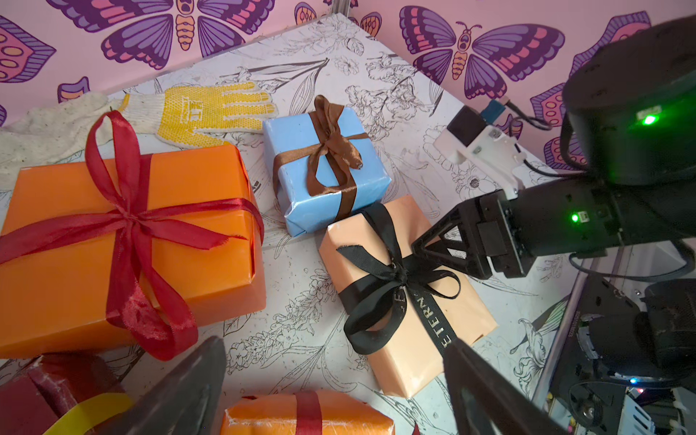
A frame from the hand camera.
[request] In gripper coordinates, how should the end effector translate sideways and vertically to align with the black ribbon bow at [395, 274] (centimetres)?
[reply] 6.4 centimeters right, then 8.5 centimeters down
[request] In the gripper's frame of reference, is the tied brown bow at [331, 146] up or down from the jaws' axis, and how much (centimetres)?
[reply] 2.1 centimeters up
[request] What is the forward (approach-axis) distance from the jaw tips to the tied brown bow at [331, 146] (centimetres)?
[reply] Approx. 23.8 centimeters
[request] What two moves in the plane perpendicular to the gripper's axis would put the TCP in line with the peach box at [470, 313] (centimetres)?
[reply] 14.5 centimeters right, then 12.1 centimeters down
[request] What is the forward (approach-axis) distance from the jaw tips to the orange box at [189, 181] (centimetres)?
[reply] Approx. 14.9 centimeters
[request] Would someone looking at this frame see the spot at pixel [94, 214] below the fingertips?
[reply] No
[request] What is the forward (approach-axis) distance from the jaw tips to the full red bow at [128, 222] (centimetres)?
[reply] Approx. 10.4 centimeters
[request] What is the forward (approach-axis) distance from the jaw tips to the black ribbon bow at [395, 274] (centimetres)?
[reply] Approx. 14.3 centimeters
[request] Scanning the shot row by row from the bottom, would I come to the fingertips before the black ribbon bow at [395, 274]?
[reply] Yes
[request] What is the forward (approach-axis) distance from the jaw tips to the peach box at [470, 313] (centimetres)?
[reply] Approx. 12.7 centimeters
